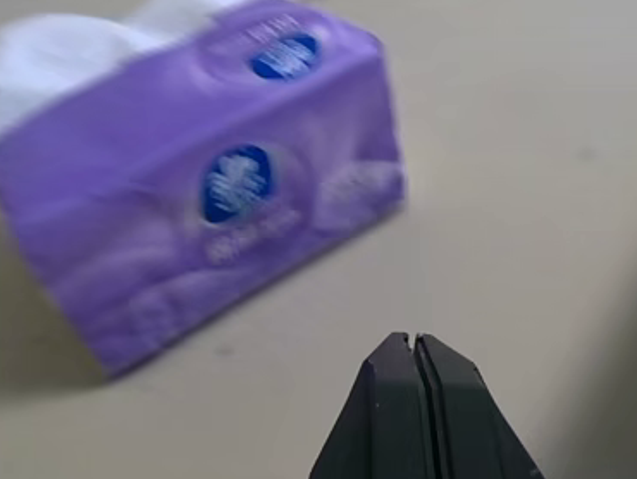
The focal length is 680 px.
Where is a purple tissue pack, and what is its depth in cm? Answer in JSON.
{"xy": [183, 181], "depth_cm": 18.1}
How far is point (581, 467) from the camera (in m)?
0.165
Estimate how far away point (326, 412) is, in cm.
18.8
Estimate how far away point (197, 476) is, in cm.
18.0
